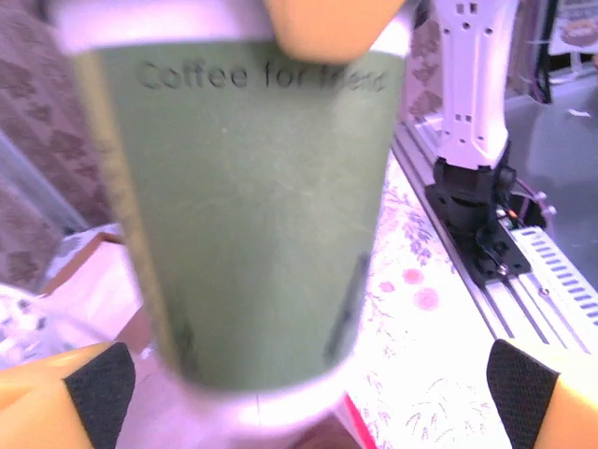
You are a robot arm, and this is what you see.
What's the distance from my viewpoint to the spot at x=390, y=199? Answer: 612 mm, roughly.
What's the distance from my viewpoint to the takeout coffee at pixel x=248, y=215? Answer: 73 mm, roughly.
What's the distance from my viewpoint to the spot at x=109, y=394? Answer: 85 mm, roughly.
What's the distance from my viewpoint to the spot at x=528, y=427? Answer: 78 mm, roughly.
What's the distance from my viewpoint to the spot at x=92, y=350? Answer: 85 mm, roughly.
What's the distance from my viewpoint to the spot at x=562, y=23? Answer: 670 mm, roughly.
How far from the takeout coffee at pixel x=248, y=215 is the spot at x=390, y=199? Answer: approx 563 mm
